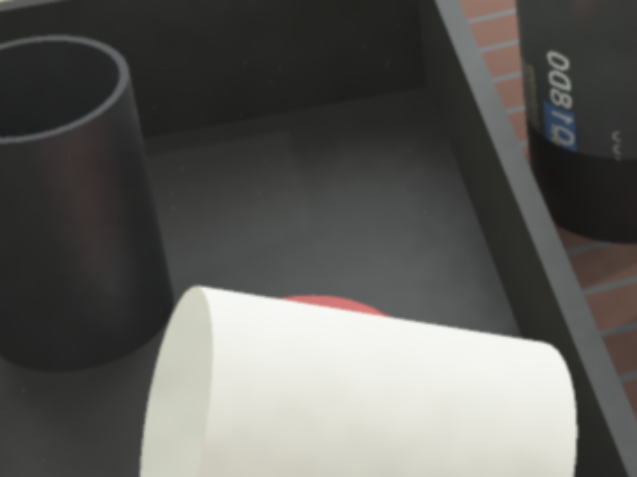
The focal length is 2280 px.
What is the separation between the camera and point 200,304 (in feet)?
2.038

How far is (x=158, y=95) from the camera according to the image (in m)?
0.966

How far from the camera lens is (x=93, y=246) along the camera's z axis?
2.698 feet

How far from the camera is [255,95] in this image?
3.193ft

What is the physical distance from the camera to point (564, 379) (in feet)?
2.078

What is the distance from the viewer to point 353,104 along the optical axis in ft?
3.211

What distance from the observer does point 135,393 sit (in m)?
0.834

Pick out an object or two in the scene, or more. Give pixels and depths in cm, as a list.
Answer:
- mug [355,444]: 60.4 cm
